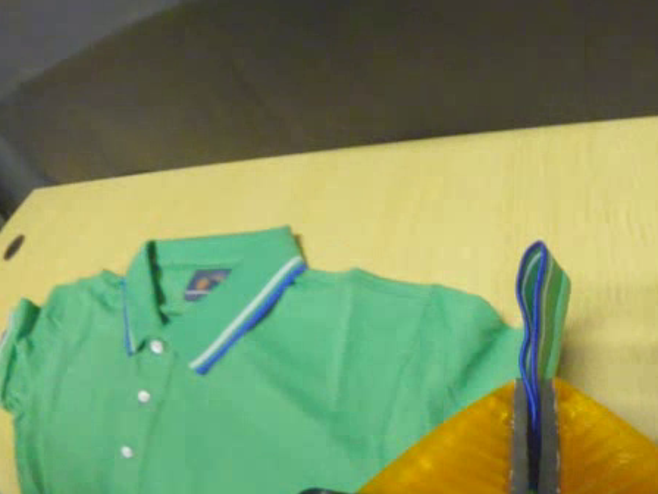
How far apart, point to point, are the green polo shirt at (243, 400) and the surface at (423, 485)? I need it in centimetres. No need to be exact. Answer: 18 cm.
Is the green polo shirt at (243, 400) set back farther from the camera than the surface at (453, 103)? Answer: No.
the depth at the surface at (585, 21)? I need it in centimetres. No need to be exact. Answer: 22 cm.
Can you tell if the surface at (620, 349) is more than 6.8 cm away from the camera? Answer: Yes.
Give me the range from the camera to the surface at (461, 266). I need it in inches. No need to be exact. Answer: 9 in.
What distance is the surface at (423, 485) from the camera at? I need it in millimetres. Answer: 90 mm.
